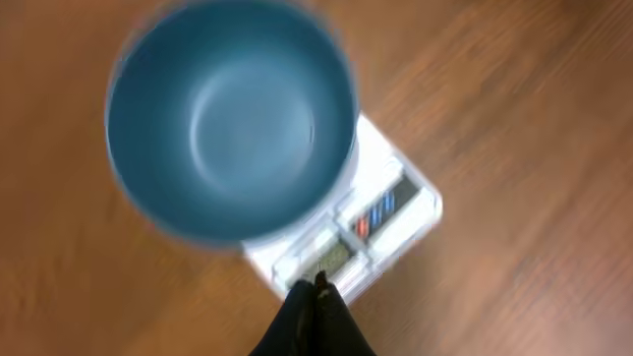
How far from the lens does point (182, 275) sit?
31.5 cm

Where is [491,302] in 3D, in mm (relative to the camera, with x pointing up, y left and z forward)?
(-105, -147, 274)

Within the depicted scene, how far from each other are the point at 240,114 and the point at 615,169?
311 mm

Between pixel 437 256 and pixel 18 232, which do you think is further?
pixel 18 232

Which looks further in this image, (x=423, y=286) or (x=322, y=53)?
(x=423, y=286)

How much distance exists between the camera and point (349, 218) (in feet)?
0.901

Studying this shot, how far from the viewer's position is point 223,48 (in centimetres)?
25.7

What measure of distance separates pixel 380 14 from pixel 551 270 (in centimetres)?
26.5

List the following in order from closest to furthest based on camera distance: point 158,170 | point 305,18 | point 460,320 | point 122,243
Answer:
point 305,18
point 158,170
point 460,320
point 122,243

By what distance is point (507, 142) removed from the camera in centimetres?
27.9

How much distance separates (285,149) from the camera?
27.2cm

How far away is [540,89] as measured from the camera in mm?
278

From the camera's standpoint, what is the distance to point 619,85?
0.883ft

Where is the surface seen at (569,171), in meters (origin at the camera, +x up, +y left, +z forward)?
(0.006, -0.210, 0.271)

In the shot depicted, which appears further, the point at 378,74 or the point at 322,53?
the point at 378,74

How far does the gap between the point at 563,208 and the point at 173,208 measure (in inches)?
12.10

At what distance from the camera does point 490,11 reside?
0.287 m

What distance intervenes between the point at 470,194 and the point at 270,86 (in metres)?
0.192

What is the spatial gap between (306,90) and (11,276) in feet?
1.191

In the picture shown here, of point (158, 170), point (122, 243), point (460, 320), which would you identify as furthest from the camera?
point (122, 243)

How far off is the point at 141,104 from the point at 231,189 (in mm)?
91

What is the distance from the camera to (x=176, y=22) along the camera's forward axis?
224 millimetres

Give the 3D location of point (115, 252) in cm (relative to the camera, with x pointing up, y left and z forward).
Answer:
(-7.4, 19.9, 32.6)
